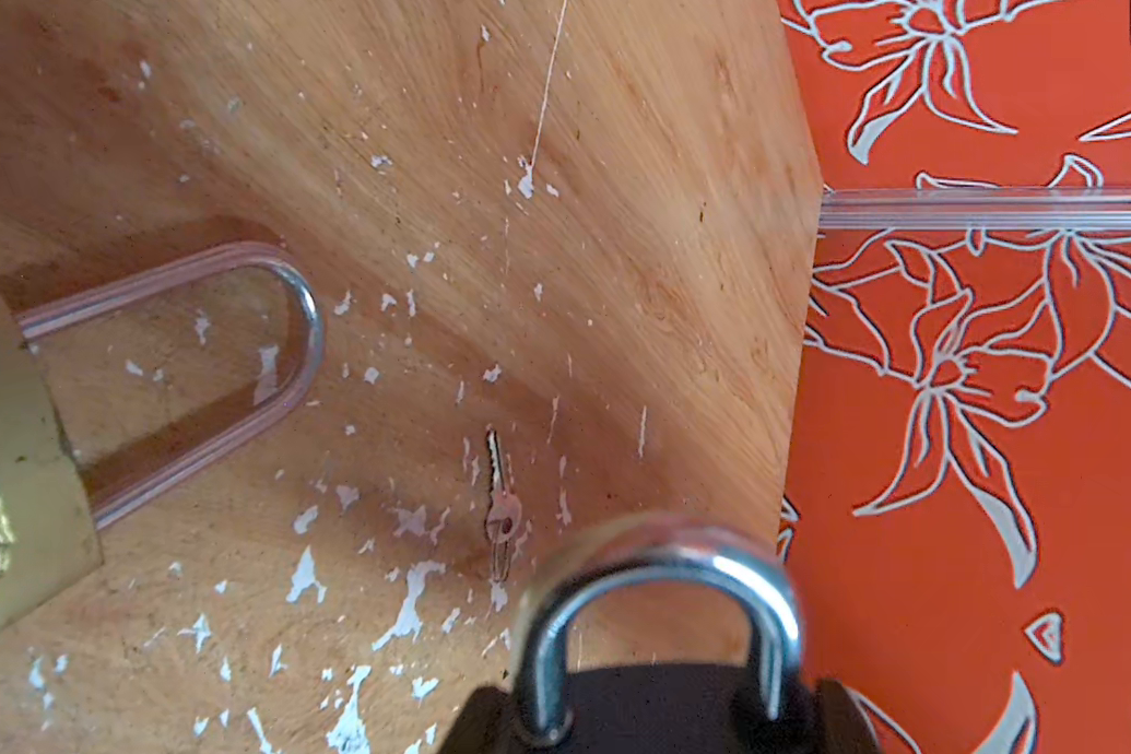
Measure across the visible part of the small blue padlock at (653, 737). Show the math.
True size ≈ 3.2 cm
Opposite edges: (516, 729), (809, 748)
Size in the image = √((809 - 516)² + (748 - 729)²) = 294 px
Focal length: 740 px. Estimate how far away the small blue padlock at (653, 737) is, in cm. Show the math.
Depth = focal length · true size / size in the image = 740 · 3.2 / 294 = 8.1 cm
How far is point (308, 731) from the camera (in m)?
0.216
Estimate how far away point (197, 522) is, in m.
0.183
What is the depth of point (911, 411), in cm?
83.2
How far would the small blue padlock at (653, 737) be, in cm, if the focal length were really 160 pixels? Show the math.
Depth = focal length · true size / size in the image = 160 · 3.2 / 294 = 1.7 cm
